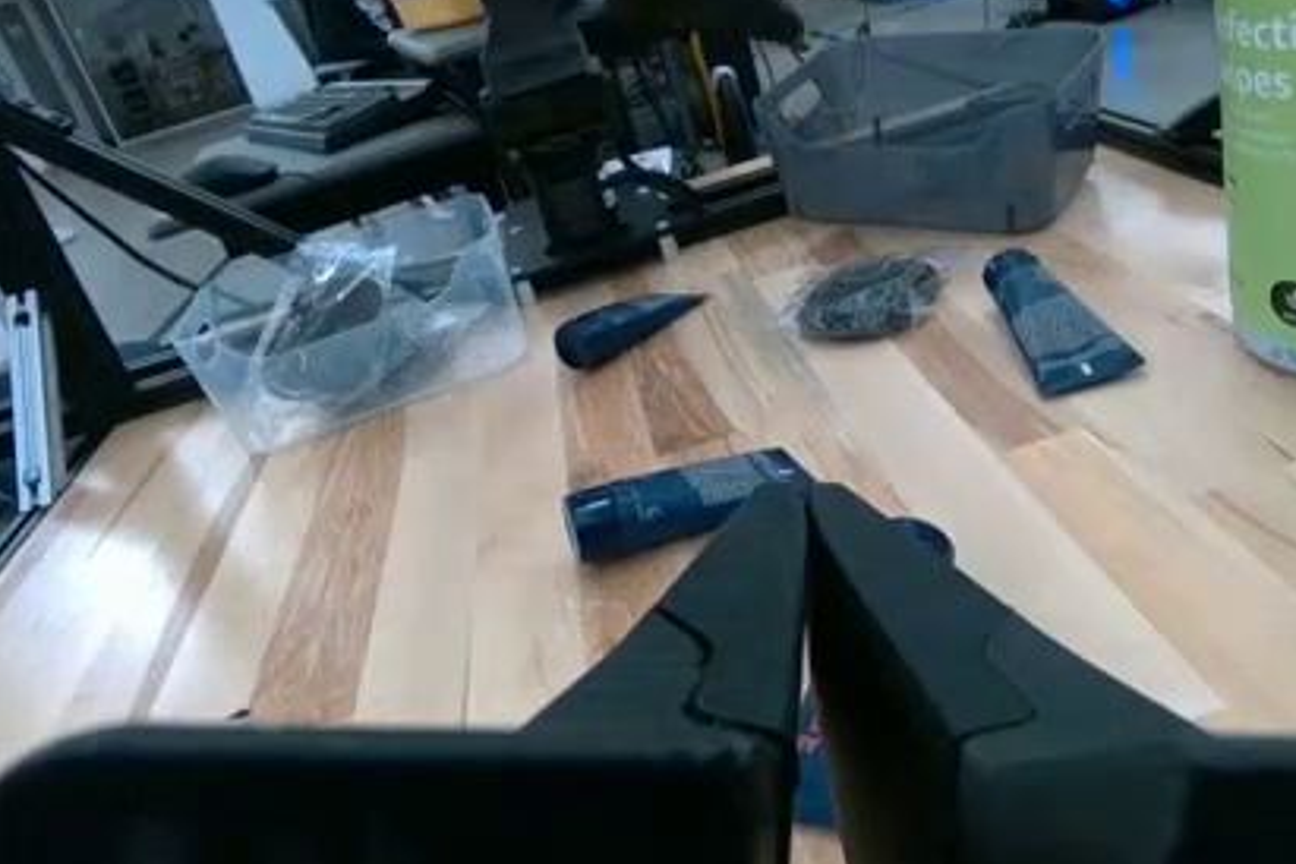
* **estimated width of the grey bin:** 0.210 m.
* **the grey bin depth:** 0.649 m.
